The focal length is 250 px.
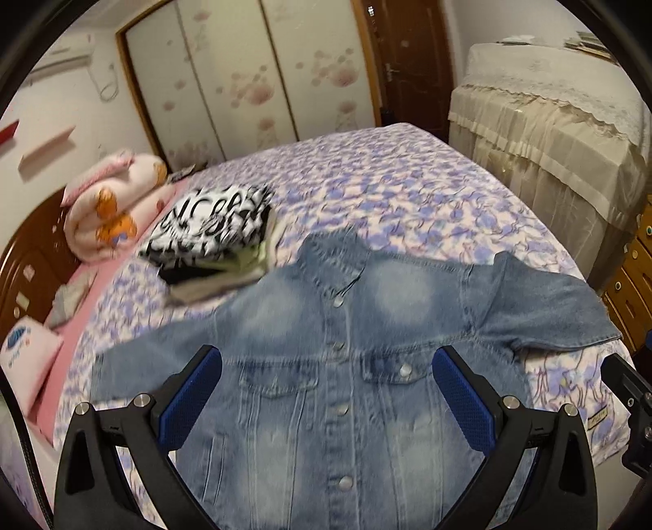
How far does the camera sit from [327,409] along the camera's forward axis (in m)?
0.32

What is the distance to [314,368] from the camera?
0.38m

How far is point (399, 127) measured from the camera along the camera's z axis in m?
1.25

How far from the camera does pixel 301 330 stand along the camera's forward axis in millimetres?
437

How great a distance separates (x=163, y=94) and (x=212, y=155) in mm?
850

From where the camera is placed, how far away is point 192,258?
0.50m

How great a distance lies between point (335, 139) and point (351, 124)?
804 mm

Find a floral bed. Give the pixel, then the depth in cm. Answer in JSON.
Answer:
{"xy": [408, 191], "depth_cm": 69.2}

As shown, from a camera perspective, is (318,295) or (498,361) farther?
(318,295)

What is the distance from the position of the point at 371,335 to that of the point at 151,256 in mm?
495

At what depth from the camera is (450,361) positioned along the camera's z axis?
3.70 inches

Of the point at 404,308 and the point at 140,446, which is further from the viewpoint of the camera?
the point at 404,308

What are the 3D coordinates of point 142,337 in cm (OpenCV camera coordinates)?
(-45.4, 14.9, 49.0)

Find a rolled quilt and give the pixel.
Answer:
(109, 211)

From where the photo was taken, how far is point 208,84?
1.50 metres

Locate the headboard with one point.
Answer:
(29, 260)

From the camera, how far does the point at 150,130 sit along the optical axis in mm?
1679

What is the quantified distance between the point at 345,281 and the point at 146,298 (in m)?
0.58

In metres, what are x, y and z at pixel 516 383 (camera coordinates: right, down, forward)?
(0.283, 0.157, 0.265)

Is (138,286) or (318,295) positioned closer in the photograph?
(318,295)
